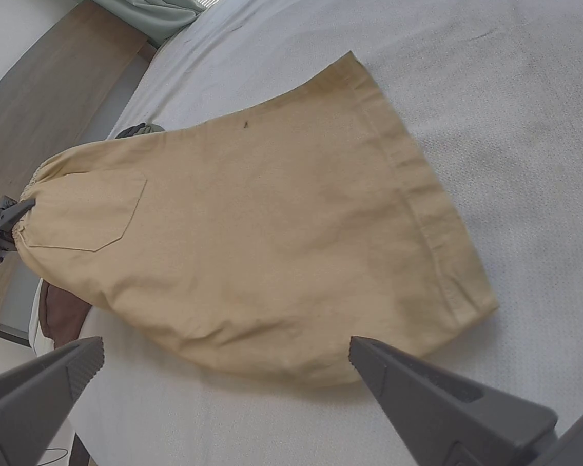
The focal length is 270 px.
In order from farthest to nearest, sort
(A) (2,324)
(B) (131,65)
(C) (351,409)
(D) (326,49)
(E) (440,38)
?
(B) (131,65), (A) (2,324), (D) (326,49), (E) (440,38), (C) (351,409)

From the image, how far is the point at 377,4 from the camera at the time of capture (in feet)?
0.857

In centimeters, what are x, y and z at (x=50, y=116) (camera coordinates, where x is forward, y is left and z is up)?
(65.1, 86.1, 42.3)

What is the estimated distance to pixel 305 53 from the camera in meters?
0.303

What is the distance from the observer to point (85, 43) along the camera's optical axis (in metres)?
0.745

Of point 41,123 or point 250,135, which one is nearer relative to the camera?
point 250,135

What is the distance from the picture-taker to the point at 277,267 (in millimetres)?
194

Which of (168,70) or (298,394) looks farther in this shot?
(168,70)

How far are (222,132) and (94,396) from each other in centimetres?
37.5

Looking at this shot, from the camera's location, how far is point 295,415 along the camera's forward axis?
0.152 m

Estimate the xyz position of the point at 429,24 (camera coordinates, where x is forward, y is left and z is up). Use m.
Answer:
(0.209, -0.147, 0.193)

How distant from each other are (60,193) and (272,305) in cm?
27.7

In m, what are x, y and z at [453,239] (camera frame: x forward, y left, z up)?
(0.148, -0.094, -0.005)

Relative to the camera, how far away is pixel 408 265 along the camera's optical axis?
0.157m

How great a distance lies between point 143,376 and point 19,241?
0.209m

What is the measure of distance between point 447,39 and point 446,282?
0.675 feet

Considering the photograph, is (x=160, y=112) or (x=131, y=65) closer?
(x=160, y=112)

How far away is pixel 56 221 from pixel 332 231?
0.930ft

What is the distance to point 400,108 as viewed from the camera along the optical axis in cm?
19.9

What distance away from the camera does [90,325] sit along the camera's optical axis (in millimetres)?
330

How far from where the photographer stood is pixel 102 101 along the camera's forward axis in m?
0.831

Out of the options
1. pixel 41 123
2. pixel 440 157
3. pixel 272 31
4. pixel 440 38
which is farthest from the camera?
pixel 41 123

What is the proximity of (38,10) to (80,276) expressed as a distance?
4.514ft
